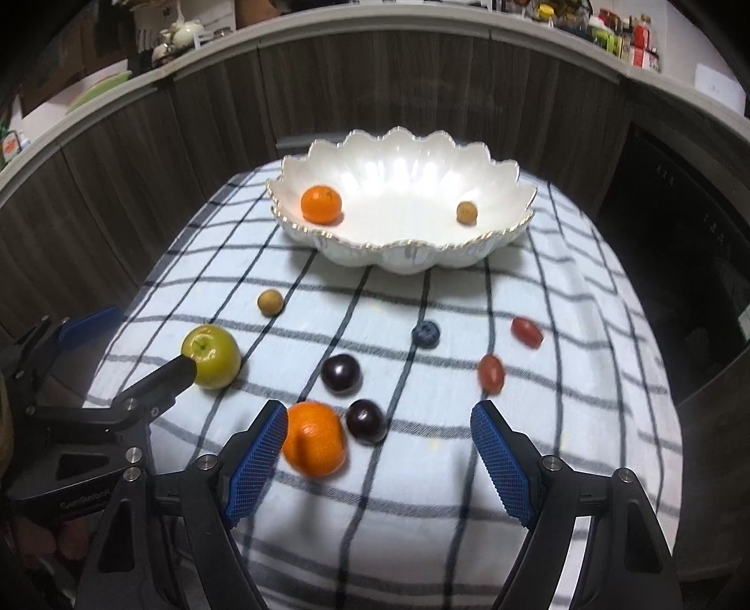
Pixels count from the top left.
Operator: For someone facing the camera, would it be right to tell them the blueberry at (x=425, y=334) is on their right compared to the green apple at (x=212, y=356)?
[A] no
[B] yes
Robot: A
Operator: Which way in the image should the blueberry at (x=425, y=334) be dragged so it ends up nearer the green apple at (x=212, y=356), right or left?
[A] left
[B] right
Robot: A
